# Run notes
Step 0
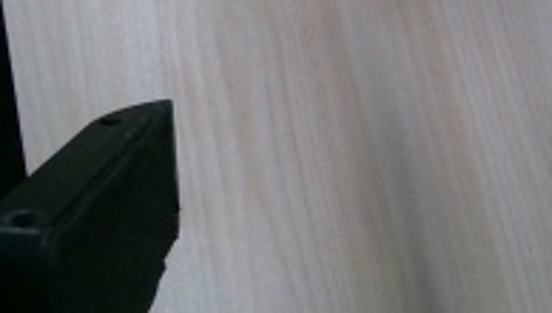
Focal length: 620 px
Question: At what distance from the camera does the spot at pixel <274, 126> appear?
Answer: 192 mm.

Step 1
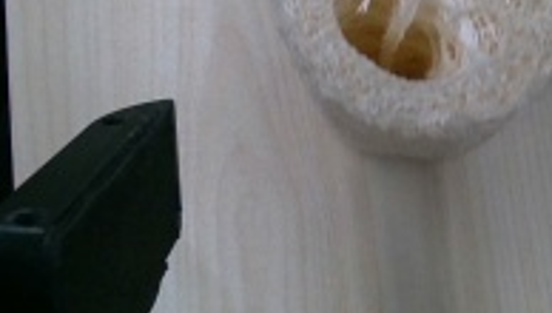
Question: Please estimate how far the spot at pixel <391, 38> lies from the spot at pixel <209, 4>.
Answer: 93 mm.

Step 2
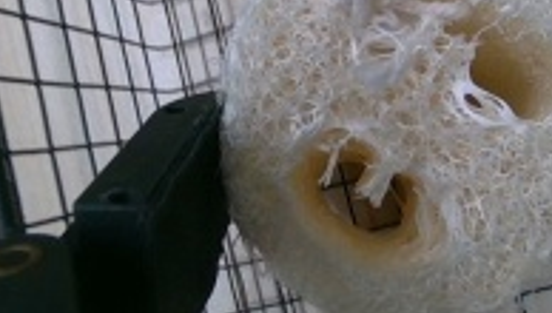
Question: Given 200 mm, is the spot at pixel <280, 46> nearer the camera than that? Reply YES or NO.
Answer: YES.

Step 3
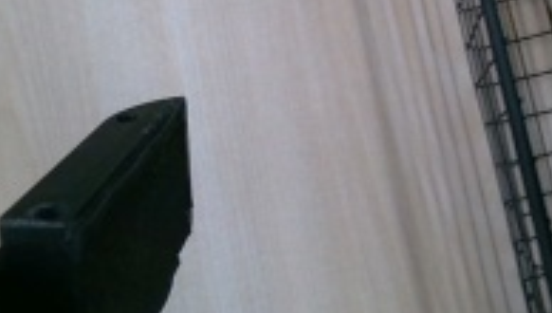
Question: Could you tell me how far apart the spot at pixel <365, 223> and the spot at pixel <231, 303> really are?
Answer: 54 mm.

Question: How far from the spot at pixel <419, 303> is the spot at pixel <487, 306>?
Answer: 23 mm.

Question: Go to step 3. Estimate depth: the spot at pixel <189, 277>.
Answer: 227 mm.

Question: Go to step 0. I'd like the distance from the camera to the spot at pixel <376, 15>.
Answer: 189 mm.

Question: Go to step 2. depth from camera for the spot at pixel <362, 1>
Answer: 82 mm.

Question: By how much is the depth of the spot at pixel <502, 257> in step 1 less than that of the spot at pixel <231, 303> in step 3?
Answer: 51 mm.

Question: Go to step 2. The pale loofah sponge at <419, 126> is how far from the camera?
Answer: 83 mm.

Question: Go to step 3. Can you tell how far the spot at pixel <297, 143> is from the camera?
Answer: 220 mm.

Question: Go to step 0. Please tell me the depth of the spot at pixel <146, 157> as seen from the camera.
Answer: 89 mm.

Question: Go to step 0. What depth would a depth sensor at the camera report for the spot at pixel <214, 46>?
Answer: 197 mm.

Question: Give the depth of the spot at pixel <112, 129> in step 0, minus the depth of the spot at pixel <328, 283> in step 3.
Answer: -126 mm.

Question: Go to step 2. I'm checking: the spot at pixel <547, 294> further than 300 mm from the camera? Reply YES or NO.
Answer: NO.

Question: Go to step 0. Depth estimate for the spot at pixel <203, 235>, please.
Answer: 193 mm.

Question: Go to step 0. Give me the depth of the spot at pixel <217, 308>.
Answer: 191 mm.

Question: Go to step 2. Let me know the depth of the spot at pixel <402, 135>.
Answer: 83 mm.

